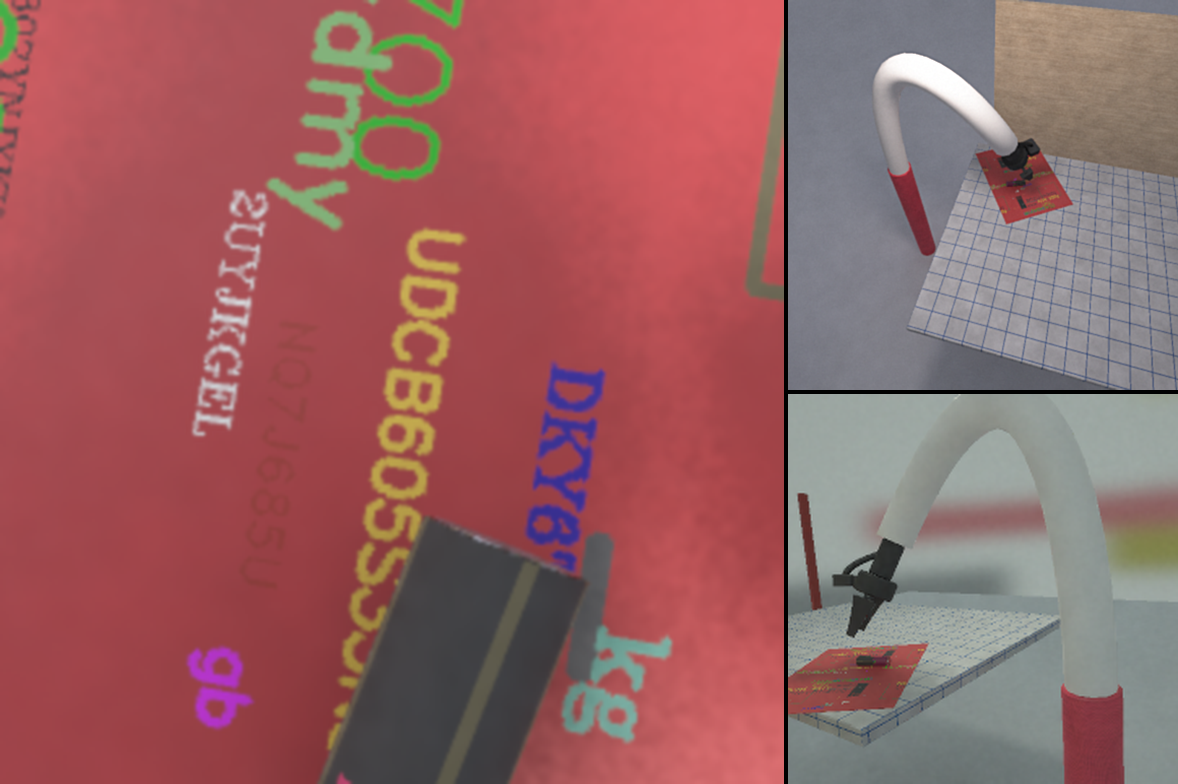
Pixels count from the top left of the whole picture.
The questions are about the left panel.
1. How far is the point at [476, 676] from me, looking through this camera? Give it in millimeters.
~147 mm.
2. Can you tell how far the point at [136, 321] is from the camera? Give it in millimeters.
~172 mm.
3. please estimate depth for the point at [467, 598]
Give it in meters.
~0.148 m.
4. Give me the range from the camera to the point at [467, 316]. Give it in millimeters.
~171 mm.
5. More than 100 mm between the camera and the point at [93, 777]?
Yes.
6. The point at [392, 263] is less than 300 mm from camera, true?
Yes.
